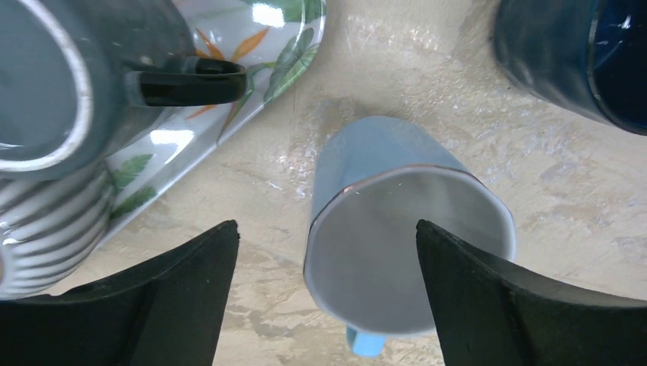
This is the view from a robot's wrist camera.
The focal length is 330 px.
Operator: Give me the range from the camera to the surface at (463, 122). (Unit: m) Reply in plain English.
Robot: Somewhere near 0.219 m.
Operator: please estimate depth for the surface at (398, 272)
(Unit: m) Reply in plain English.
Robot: Somewhere near 0.152 m.
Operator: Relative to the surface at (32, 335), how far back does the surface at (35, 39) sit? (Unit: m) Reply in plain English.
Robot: By about 0.058 m.
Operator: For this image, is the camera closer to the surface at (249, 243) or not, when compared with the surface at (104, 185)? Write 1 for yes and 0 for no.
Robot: 0
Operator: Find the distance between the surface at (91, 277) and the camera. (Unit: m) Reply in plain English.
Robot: Depth: 0.266 m.
